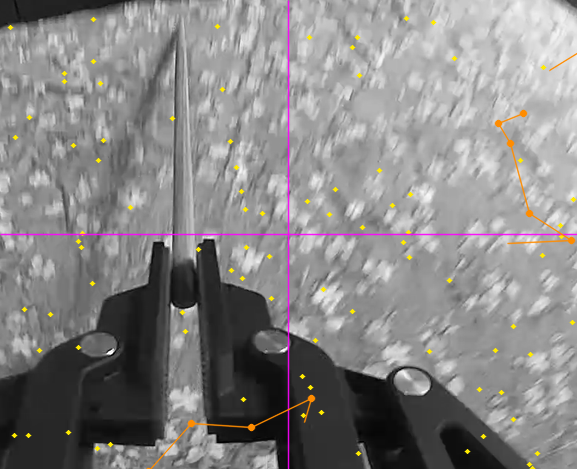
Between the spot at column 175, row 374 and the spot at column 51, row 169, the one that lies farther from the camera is the spot at column 51, row 169.
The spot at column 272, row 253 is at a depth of 18.9 cm.
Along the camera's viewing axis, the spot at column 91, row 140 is 22.0 cm out.
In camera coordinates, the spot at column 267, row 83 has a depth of 26.5 cm.
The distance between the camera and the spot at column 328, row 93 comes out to 26.4 cm.
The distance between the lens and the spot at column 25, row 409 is 6.0 cm.
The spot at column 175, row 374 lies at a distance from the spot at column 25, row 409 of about 9.6 cm.
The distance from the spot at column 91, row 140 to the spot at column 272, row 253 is 11.6 cm.
